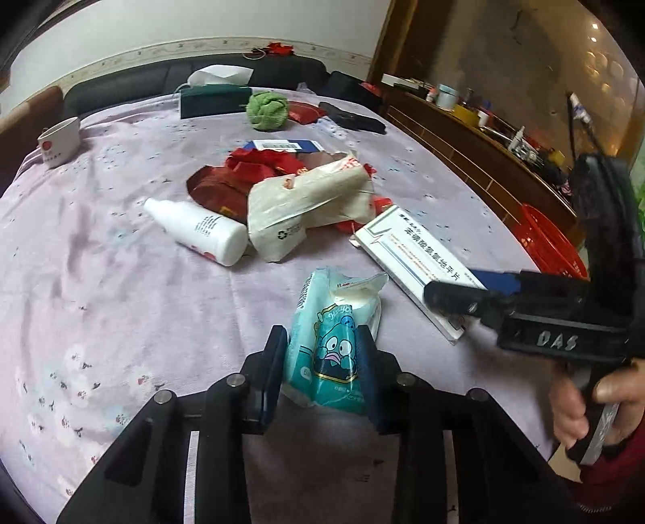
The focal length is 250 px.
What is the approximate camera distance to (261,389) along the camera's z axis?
74 millimetres

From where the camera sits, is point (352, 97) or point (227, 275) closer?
point (227, 275)

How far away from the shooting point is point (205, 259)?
0.162 meters

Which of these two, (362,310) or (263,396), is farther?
(362,310)

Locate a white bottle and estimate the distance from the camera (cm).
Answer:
(198, 232), 14.4 cm

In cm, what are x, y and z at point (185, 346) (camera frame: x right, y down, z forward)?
(-7.6, 4.4, 11.9)

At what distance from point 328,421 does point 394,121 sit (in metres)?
1.328

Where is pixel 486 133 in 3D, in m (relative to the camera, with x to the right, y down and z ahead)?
(0.594, -0.486, 0.644)

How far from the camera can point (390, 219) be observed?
0.621 ft

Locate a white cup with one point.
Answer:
[61,141]

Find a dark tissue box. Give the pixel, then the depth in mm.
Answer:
(214, 101), 356 mm

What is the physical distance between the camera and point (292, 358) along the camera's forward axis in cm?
10.2

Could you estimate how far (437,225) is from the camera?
0.268 metres

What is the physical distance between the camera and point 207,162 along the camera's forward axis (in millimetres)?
251

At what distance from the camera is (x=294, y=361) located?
10.1 centimetres

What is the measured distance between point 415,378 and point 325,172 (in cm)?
15.5

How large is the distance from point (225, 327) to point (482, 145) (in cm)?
90.4

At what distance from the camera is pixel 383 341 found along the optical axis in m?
0.152

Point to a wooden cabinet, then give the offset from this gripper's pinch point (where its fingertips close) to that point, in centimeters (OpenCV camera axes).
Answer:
(484, 161), offset (55.2, -39.6, 51.9)

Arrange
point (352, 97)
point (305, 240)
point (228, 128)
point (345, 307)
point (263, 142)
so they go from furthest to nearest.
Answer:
point (352, 97), point (228, 128), point (263, 142), point (305, 240), point (345, 307)

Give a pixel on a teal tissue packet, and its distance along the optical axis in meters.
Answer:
(323, 355), 0.107 meters

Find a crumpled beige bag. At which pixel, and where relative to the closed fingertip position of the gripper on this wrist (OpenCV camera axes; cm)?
[311,206], offset (-0.6, -7.5, 2.7)

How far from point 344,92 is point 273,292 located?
52.44 inches
